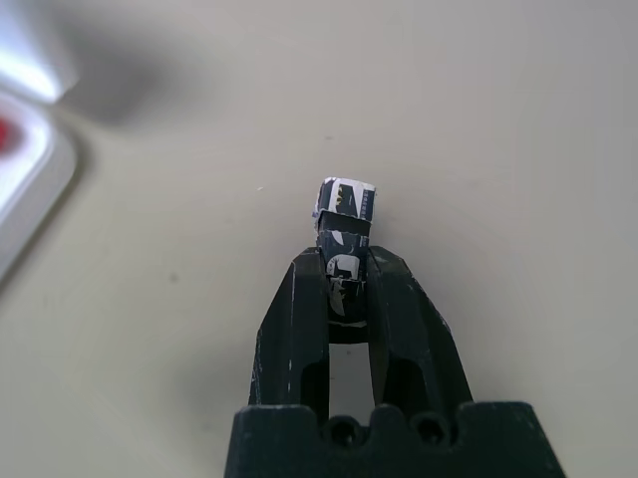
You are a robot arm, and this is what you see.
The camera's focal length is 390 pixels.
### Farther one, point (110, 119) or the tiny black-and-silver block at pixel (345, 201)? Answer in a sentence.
Measured from the camera, the farther of point (110, 119) and the tiny black-and-silver block at pixel (345, 201) is point (110, 119).

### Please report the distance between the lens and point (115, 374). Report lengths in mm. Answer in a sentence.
The range from the camera to point (115, 374) is 128 mm.

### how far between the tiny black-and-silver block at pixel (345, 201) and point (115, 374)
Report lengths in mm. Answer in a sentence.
The segment joining the tiny black-and-silver block at pixel (345, 201) and point (115, 374) has a length of 94 mm.

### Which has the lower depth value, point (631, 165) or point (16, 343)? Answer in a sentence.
Of the two, point (631, 165) and point (16, 343), the one nearest the camera is point (16, 343).

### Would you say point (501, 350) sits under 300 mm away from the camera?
Yes.

